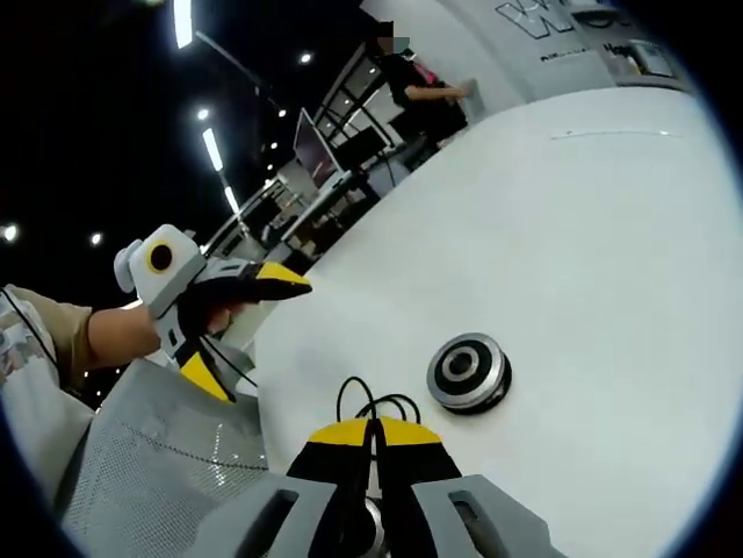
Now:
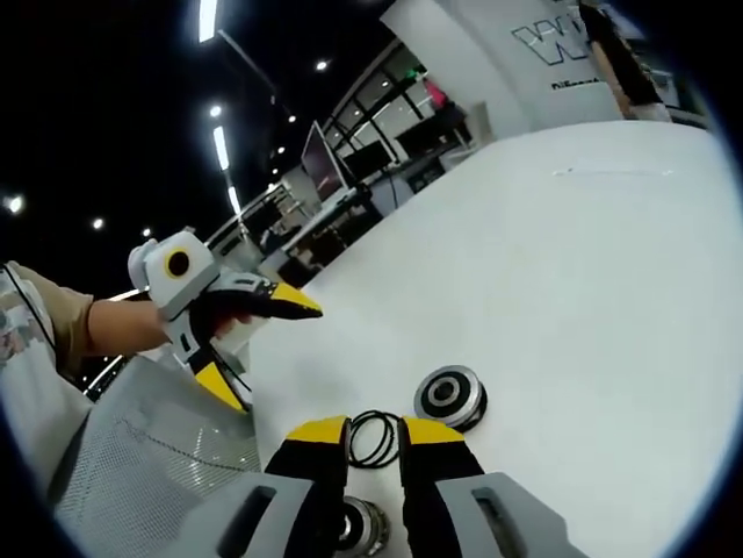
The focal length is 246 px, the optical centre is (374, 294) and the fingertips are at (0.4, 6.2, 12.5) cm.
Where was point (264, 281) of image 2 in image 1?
[249, 264]
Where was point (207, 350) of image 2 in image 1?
[195, 343]
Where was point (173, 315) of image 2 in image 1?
[161, 312]
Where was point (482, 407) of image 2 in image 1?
[506, 381]
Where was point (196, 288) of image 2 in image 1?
[183, 281]
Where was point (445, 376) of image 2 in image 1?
[461, 345]
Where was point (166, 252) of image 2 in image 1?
[147, 248]
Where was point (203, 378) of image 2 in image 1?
[188, 371]
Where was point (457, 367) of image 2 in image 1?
[475, 335]
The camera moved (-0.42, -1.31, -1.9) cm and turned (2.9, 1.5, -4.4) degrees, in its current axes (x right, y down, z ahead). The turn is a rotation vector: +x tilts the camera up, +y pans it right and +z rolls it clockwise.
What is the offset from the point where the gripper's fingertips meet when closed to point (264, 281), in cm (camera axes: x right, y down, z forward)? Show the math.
Same point in image 1: (249, 264)
Lens distortion: too large to triangulate
Depth by eye ~ 20.8 cm
Right of the camera ~ -10.0 cm
Down from the camera ~ -1.2 cm
From the fingertips = (right, down, depth) - fingertips = (-10.0, -1.2, 20.8) - (0.4, 6.2, 12.5) = (-10.4, -7.4, 8.3) cm
Between the fingers? no
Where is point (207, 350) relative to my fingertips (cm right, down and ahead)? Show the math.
Same point in image 1: (195, 343)
Lens distortion: too large to triangulate
Depth by eye ~ 15.9 cm
Right of the camera ~ -13.3 cm
Down from the camera ~ 4.4 cm
From the fingertips = (right, down, depth) - fingertips = (-13.3, 4.4, 15.9) - (0.4, 6.2, 12.5) = (-13.7, -1.8, 3.4) cm
Between the fingers? no
